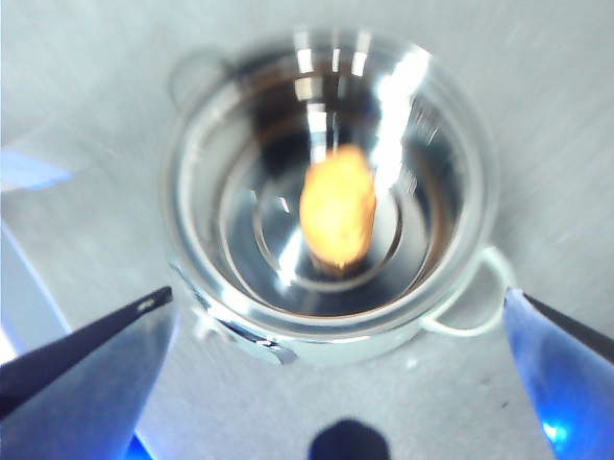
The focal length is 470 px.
L/R of the pot near (265, 113) w.r.t. gripper: left
axial distance tip to the pot near (265, 113) (cm): 28
